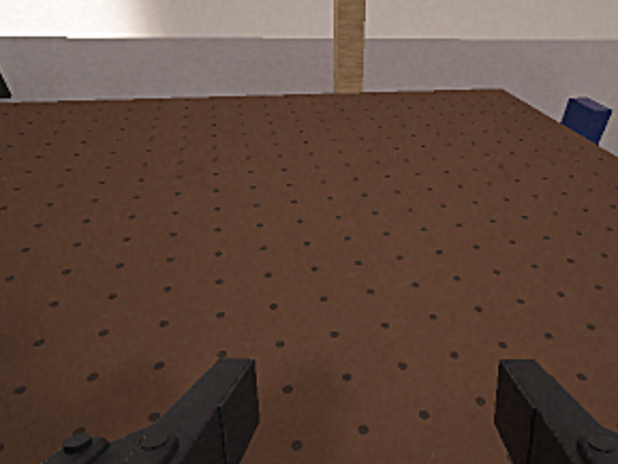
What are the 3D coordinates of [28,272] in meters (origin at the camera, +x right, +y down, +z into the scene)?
(-0.177, 0.030, 0.296)

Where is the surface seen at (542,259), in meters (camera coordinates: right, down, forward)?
(0.175, 0.020, 0.284)

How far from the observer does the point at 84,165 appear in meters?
0.43

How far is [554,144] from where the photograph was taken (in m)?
0.46

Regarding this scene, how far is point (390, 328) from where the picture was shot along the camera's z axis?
23.6 cm

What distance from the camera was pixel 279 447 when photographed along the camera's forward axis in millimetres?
178

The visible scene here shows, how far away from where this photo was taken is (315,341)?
23.1cm

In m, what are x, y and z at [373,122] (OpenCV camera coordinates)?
(0.084, -0.131, 0.521)

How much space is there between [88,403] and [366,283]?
0.544 feet

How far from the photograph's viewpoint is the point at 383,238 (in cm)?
31.4

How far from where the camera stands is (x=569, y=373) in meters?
0.20

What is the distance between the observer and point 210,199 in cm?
37.0

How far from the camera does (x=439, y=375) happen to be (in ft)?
0.67
